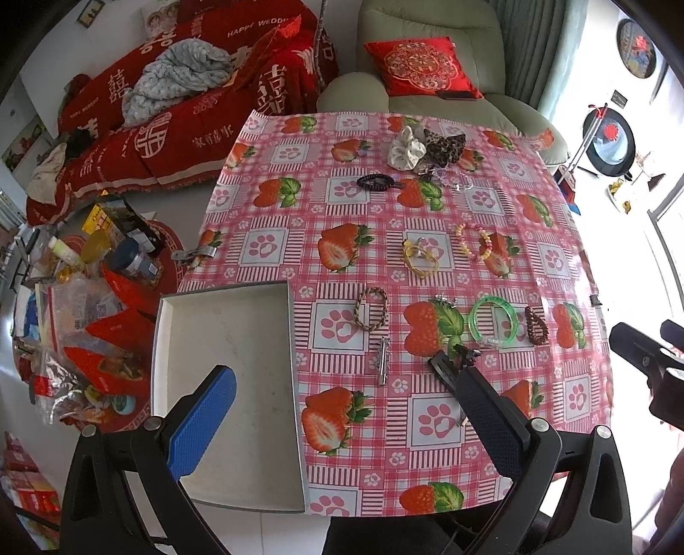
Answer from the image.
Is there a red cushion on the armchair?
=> Yes, there's a red cushion on the armchair.
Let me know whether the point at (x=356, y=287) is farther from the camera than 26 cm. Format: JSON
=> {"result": true}
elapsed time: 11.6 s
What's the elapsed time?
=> 11.6 s
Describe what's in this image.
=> Robot gripper arms reach over a table with a patterned cloth, an empty open tray and scattered bracelets and hair accessories, with a sofa and an armchair behind.
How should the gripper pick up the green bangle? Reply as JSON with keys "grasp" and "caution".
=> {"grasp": "close the jaws across one side of the ring's band", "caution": "use light force, since it could crack if it's brittle"}
